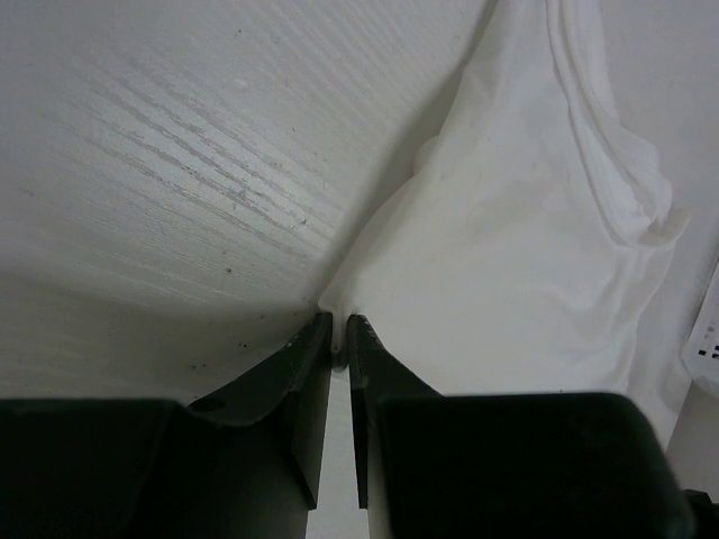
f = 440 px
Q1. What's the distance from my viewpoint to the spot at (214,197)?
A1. ~11.9 cm

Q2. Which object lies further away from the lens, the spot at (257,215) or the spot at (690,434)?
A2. The spot at (690,434)

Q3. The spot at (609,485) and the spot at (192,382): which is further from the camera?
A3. The spot at (192,382)

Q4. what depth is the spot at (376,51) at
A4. ~14.2 cm

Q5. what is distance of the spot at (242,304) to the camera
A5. ~13.2 cm

